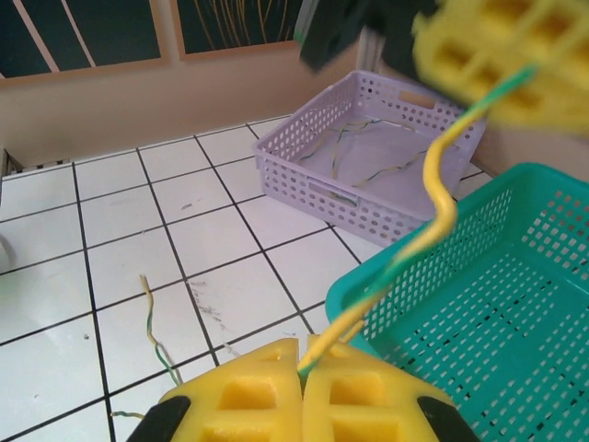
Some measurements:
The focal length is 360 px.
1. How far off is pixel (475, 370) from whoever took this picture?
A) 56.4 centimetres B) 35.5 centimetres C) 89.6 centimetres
B
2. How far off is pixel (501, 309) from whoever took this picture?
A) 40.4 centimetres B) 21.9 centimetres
A
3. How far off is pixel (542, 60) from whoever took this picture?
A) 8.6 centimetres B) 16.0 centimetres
A
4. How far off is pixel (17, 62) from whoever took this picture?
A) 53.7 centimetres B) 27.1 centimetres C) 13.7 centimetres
A
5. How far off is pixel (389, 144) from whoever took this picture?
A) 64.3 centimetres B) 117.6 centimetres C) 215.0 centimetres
A
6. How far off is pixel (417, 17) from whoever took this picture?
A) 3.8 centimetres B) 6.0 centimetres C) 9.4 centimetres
C
